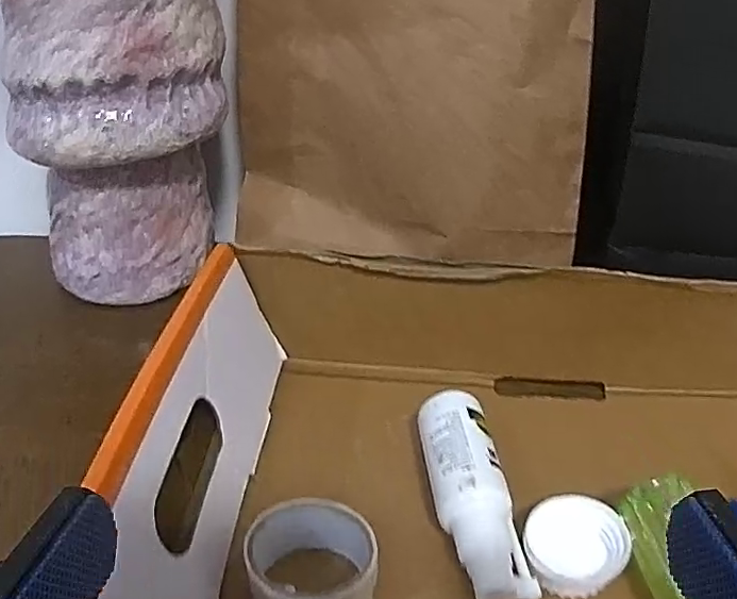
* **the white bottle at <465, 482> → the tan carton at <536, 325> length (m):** 0.103
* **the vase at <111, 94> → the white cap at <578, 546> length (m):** 0.292
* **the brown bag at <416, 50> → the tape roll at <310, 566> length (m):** 0.259
